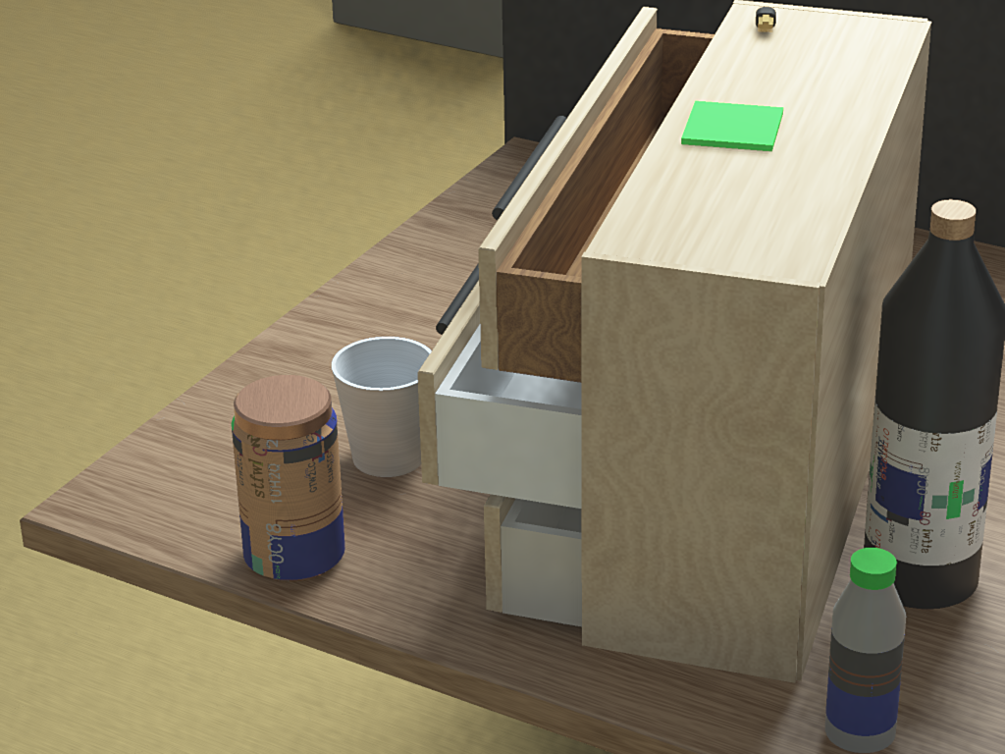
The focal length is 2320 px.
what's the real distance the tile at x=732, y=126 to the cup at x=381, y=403 It comes to 0.37m.
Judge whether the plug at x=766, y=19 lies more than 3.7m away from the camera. No.
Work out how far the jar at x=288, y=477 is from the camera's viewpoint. About 1.72m from the camera.
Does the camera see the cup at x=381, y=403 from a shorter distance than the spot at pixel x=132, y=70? Yes.
